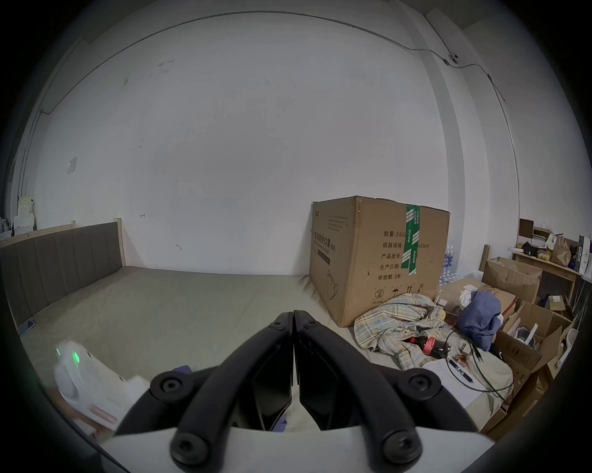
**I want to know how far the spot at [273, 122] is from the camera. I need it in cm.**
That's 102.2 centimeters.

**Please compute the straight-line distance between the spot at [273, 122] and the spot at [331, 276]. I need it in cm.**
The distance is about 104.2 centimeters.

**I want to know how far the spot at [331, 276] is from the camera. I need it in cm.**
75.9 centimeters.

